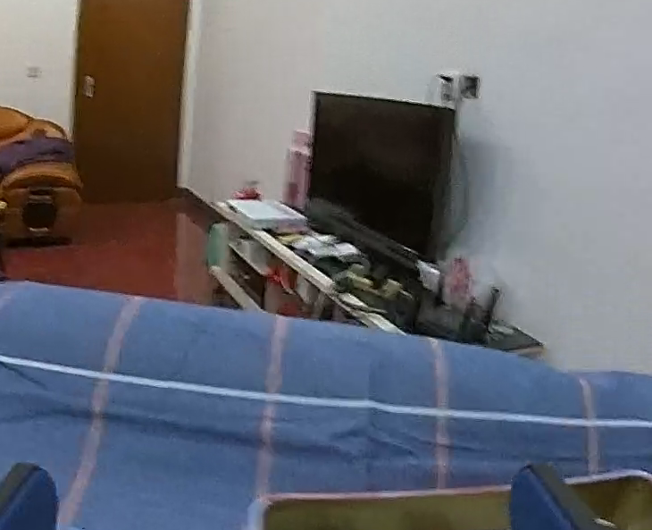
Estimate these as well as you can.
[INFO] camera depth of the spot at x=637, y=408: 27.8 cm
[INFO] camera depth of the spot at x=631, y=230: 111.6 cm
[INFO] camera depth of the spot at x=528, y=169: 139.0 cm
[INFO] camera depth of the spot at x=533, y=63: 134.1 cm
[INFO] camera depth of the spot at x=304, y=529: 20.8 cm
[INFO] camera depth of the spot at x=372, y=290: 147.3 cm
